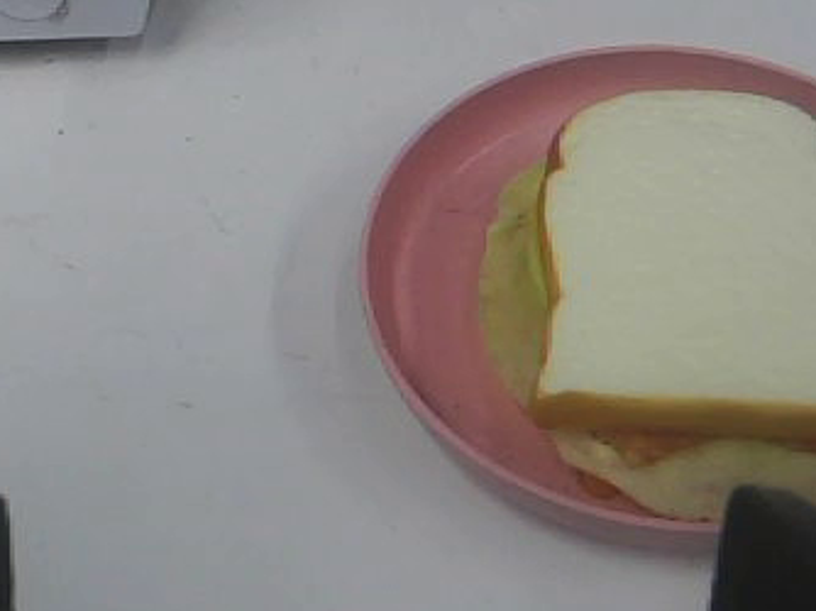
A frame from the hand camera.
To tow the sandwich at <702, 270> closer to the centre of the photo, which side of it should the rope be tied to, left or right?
left
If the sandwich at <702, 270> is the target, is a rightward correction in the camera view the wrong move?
no
